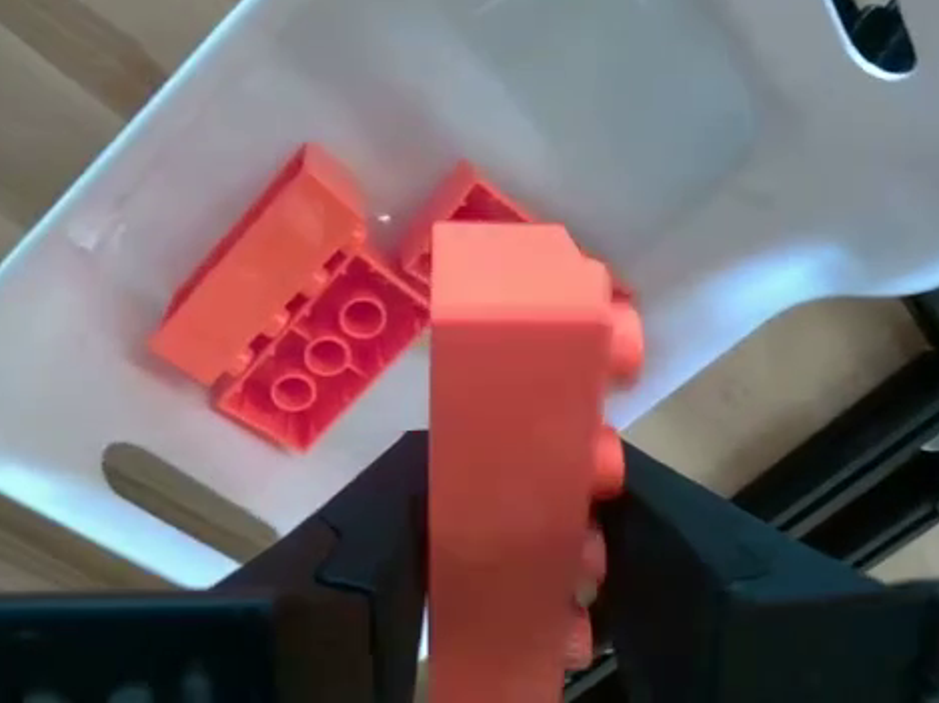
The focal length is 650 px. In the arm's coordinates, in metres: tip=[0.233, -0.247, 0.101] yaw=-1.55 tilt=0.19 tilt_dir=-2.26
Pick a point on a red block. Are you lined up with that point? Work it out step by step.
Red block: at (513, 413)
Spot straight below the gripper: (512, 454)
Gap right in the picture: about -0.006 m
Gap up in the picture: about 0.025 m
Picture right, in the arm's axes = (cos(yaw), sin(yaw)) = (cos(-1.55), sin(-1.55)) = (0.021, -1.000)
Picture up, in the arm's axes = (-sin(yaw), cos(yaw)) = (1.000, 0.021)
Move = gap right * picture right + gap up * picture up = -0.006 * (0.021, -1.000) + 0.025 * (1.000, 0.021) = (0.025, 0.007) m
Goal = tip + move = (0.233, -0.247) + (0.025, 0.007) = (0.258, -0.240) m
Distance to move = sqrt(0.025^2 + 0.007^2) = 0.026 m
Lined up (within 0.02 m)? 0.026 >= 0.02, so no
